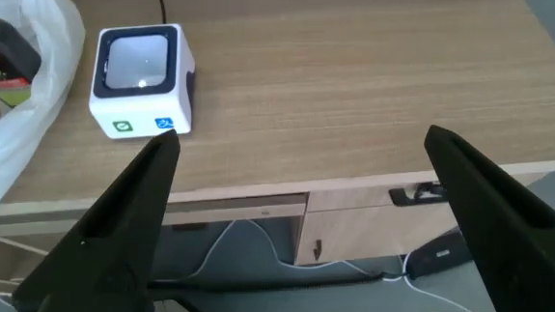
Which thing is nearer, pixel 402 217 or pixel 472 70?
pixel 472 70

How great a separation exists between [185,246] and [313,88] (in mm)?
829

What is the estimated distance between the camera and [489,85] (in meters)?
0.410

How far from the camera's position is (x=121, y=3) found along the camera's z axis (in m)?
0.485

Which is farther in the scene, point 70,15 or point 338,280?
point 338,280

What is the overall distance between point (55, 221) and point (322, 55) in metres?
0.431

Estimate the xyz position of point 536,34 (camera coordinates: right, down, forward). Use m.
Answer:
(0.377, -0.177, 0.456)

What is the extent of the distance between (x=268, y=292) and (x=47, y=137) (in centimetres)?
82.1

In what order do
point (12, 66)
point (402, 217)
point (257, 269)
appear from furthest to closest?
point (257, 269)
point (402, 217)
point (12, 66)

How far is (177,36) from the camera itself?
352 millimetres

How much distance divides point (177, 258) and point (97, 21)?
0.780 meters

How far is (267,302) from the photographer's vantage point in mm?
993

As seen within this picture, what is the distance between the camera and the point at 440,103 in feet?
1.293

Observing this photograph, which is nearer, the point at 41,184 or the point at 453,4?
the point at 41,184

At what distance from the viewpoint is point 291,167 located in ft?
1.148

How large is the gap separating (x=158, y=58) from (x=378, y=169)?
27.1 cm

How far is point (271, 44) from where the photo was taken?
439mm

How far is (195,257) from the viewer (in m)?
1.034

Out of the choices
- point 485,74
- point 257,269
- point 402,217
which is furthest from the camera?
point 257,269

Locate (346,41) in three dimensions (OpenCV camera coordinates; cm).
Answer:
(9.7, -16.3, 44.4)

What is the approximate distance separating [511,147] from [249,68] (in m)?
0.332

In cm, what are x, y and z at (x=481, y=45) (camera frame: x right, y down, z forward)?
(28.8, -15.6, 44.3)

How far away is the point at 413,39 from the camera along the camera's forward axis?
44.6 centimetres
